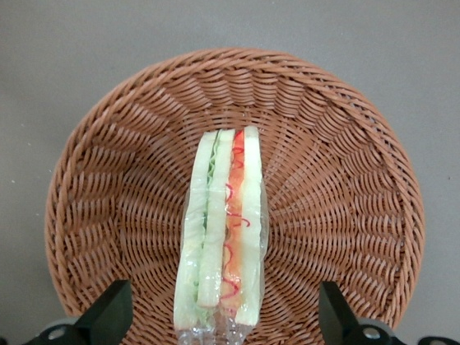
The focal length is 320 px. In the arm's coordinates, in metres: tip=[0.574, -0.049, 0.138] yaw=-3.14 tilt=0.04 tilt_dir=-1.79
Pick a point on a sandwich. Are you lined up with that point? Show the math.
Sandwich: at (222, 237)
Where the gripper would land: (230, 270)
Gap right in the image ≈ -0.005 m
Gap up in the image ≈ 0.015 m
Image right, in the arm's axes = (cos(yaw), sin(yaw)) = (cos(-3.14), sin(-3.14)) = (-1.000, -0.002)
Image up, in the arm's axes = (-sin(yaw), cos(yaw)) = (0.002, -1.000)
Move = gap right × image right + gap up × image up = -0.005 × (-1.000, -0.002) + 0.015 × (0.002, -1.000) = (0.005, -0.015) m
New position = tip + move = (0.574, -0.049) + (0.005, -0.015) = (0.579, -0.064) m
Distance to move = √(0.005² + (-0.015)²) = 0.016 m
Lined up (within 0.02 m)? 0.016 < 0.02, so yes
